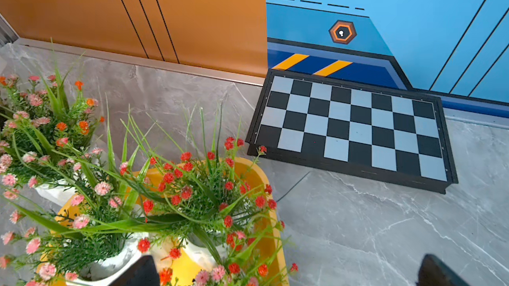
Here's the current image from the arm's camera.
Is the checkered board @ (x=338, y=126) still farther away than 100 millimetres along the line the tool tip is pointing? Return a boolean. True
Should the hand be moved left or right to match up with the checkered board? Right.
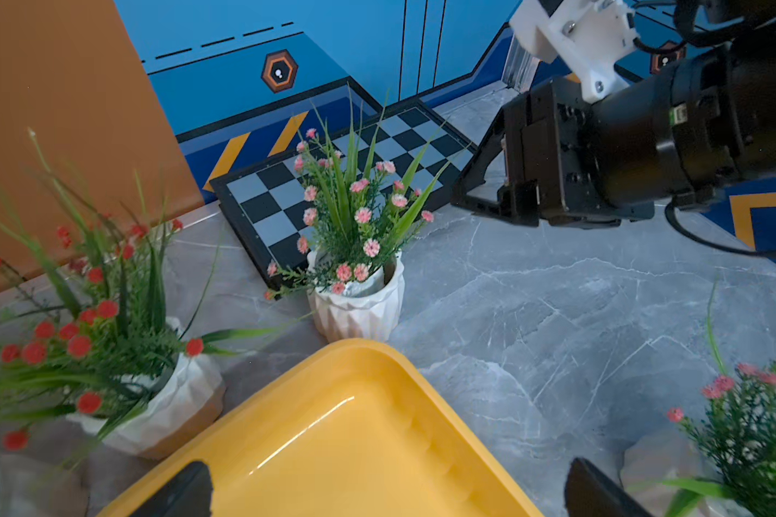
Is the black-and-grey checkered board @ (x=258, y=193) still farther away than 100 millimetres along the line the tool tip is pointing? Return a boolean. True
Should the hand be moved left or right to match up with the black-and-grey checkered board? Left.
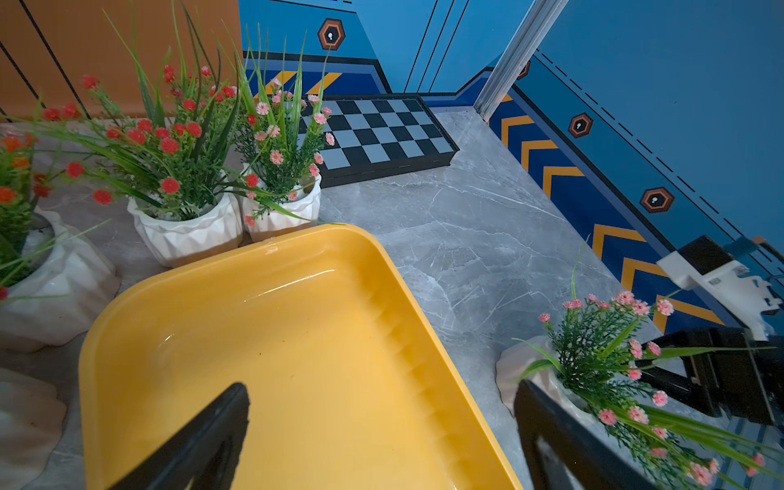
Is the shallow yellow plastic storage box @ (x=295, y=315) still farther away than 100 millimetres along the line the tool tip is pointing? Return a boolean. True
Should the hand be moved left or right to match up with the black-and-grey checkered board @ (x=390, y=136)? Right.
